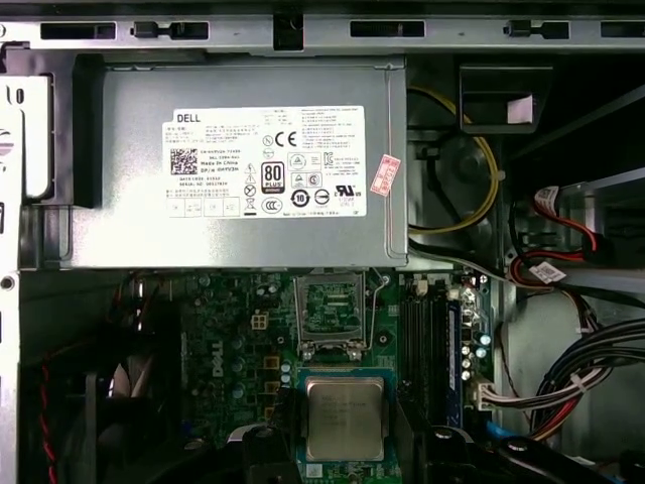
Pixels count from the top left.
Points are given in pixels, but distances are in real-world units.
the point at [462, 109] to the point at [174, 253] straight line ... 12.5 cm
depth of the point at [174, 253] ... 15.2 cm
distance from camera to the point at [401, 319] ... 29.3 cm
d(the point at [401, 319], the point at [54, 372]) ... 21.4 cm
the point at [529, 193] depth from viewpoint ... 25.5 cm
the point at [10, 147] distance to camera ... 13.8 cm
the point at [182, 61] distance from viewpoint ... 15.0 cm
